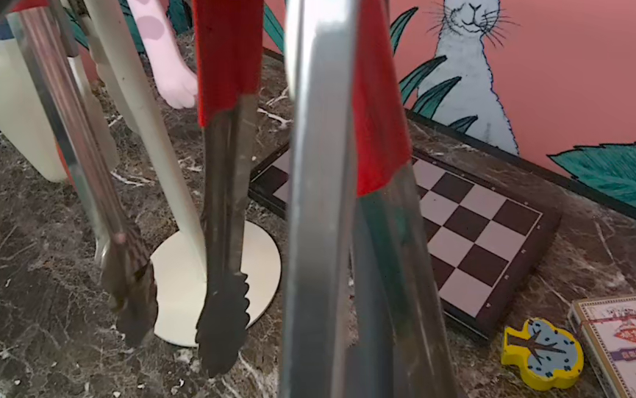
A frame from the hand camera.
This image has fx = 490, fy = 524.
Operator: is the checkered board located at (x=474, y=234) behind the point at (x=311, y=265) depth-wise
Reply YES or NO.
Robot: YES
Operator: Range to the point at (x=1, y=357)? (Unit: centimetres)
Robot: 44
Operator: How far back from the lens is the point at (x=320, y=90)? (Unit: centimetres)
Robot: 7
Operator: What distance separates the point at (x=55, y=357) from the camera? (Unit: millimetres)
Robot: 440
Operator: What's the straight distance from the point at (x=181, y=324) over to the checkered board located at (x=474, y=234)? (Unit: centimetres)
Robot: 28
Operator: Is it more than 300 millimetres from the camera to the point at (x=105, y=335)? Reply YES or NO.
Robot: YES
